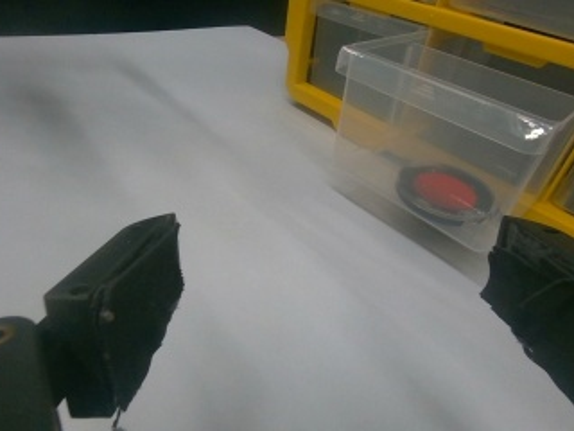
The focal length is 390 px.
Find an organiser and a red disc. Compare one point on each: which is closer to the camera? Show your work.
Organiser: pixel (461, 117), depth ≈ 18.2 cm
Red disc: pixel (442, 189), depth ≈ 21.8 cm
Comparison: 18.2 < 21.8
Closer to the camera: organiser
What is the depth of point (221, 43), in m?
0.539
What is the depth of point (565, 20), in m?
0.226
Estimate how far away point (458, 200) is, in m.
0.214
